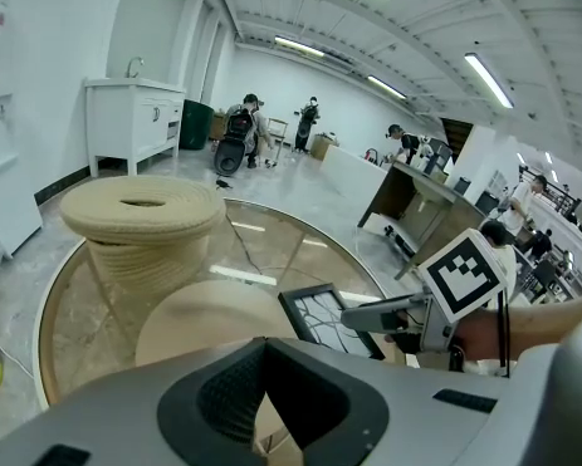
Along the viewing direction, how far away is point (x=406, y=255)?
about 1.93 m
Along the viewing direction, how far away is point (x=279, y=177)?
about 2.52 m
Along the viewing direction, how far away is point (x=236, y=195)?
about 1.62 m
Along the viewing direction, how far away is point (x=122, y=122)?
about 0.97 m
